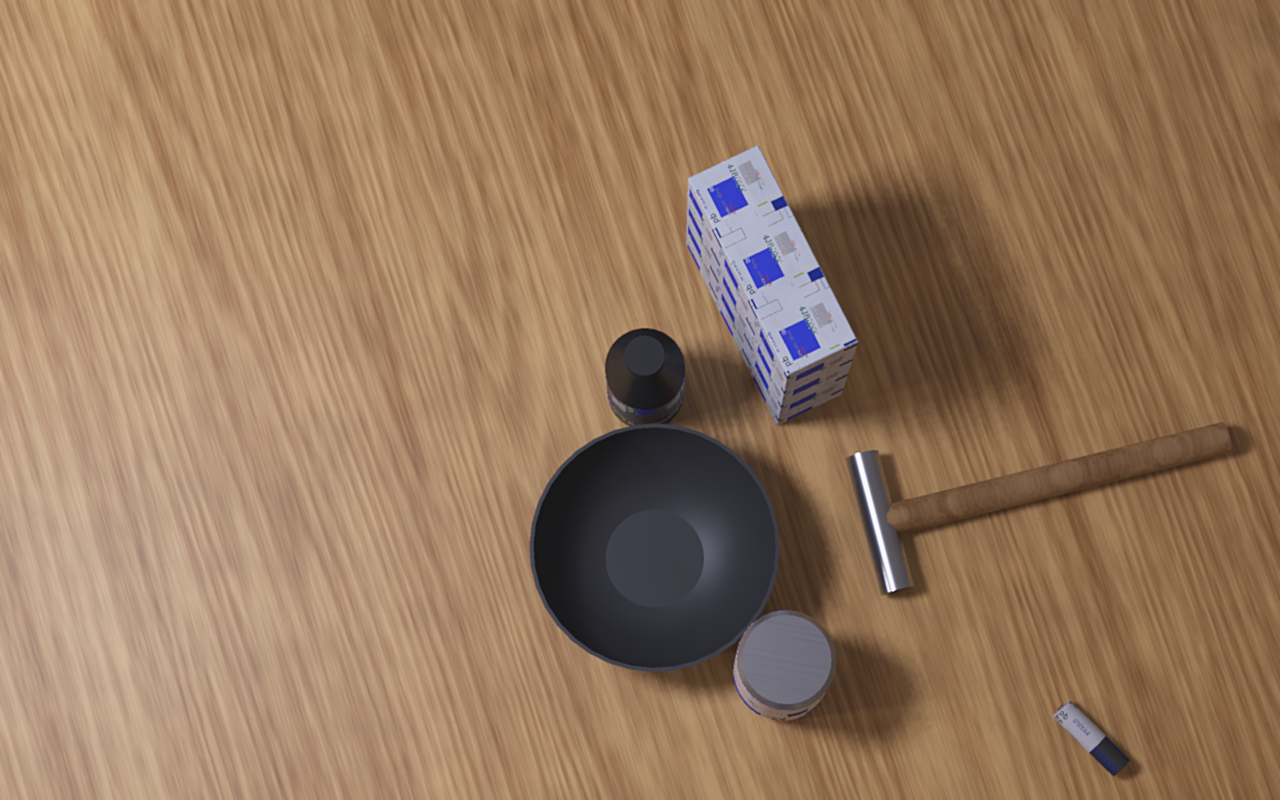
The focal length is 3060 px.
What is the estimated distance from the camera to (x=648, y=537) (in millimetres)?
2384

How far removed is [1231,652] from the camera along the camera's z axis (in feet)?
7.771

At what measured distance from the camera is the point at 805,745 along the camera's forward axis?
7.737 ft

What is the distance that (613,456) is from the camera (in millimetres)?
2361

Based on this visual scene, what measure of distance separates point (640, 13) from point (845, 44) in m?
0.167

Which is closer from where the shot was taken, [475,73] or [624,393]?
[624,393]

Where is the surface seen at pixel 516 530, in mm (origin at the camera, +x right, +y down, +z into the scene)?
(-97, 102, 2390)

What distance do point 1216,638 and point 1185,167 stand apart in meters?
0.377

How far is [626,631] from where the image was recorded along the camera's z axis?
2360 millimetres

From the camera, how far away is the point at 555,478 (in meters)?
2.325

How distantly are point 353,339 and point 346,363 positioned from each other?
0.066 ft

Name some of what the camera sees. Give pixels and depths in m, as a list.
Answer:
- box [768, 285]: 2.209 m
- bottle [645, 377]: 2.269 m

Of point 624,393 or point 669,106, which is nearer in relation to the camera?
point 624,393

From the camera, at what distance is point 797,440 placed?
240.1 cm

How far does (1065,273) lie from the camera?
7.953 ft

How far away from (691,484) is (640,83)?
331 millimetres

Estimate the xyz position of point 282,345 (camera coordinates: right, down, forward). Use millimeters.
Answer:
(-283, -43, 2419)
